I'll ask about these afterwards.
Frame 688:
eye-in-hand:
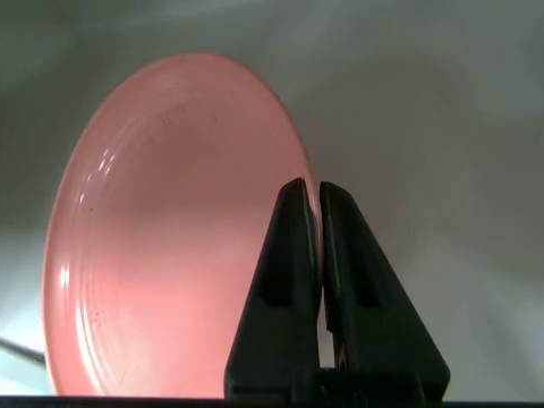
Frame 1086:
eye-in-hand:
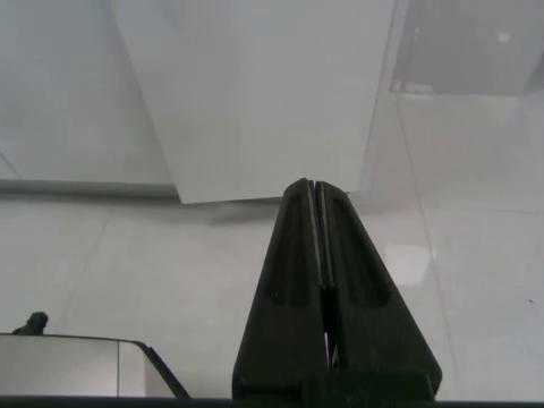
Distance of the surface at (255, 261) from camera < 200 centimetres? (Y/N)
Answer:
Y
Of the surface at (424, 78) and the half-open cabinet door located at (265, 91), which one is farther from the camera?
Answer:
surface at (424, 78)
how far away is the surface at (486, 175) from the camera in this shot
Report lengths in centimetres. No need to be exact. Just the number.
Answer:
99
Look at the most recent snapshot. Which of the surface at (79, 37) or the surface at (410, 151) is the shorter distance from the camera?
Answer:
surface at (79, 37)
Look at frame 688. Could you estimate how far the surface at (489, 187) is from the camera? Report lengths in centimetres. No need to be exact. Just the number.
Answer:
22
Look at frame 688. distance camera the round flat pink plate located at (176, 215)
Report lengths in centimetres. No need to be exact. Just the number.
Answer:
19
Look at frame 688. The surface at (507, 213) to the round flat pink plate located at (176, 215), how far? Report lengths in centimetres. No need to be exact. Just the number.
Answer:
18
